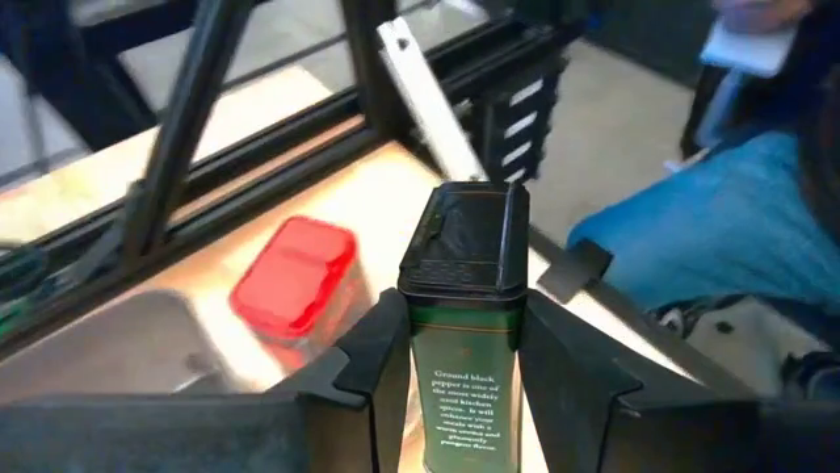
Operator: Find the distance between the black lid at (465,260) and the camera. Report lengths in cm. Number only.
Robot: 10.3
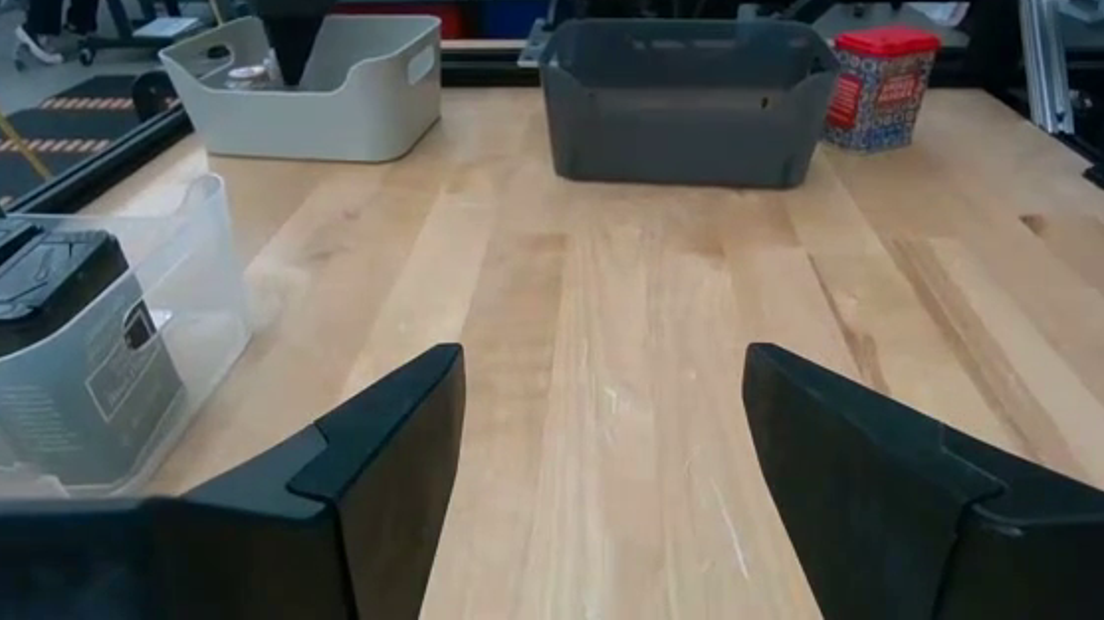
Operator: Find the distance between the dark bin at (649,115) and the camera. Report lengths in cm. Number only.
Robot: 41.7
